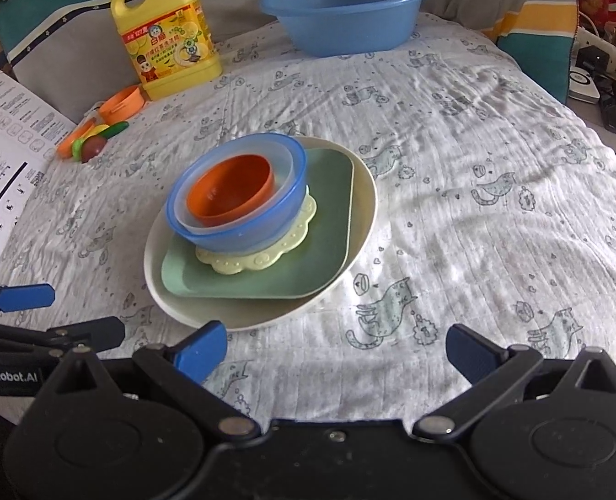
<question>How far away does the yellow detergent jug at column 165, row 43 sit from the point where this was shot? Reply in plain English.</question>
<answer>I'd estimate 44.9 cm.</answer>
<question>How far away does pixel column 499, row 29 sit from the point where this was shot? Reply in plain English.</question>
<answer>I'd estimate 45.8 cm.</answer>
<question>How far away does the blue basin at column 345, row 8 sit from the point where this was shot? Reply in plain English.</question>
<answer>I'd estimate 34.5 cm.</answer>
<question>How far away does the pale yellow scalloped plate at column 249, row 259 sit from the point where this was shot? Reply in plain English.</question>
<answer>I'd estimate 22.7 cm.</answer>
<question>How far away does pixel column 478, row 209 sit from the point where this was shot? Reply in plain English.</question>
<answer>I'd estimate 22.4 cm.</answer>
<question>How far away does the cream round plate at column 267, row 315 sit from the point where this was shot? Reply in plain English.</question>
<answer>I'd estimate 19.6 cm.</answer>
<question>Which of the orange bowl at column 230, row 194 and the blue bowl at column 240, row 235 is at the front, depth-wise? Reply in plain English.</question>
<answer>The blue bowl sits closer.</answer>
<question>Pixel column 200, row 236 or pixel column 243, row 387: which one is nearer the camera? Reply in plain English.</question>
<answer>Pretty sure it's pixel column 243, row 387.</answer>
